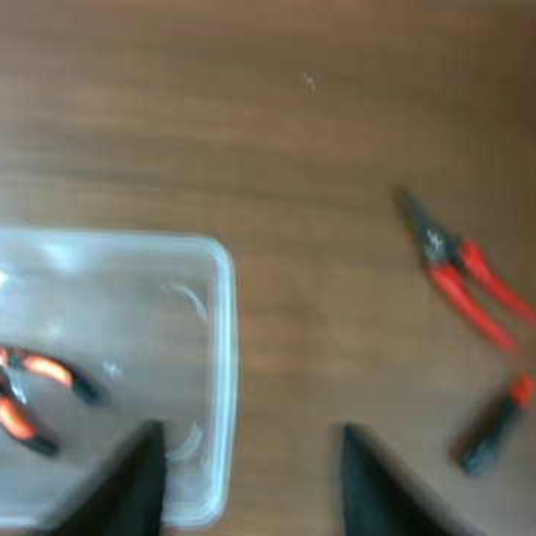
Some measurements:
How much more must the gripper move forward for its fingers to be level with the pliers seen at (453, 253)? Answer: 12.9 in
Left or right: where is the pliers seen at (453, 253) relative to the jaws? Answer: right
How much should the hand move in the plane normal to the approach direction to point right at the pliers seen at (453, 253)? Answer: right by 7.0 in, then down by 3.9 in
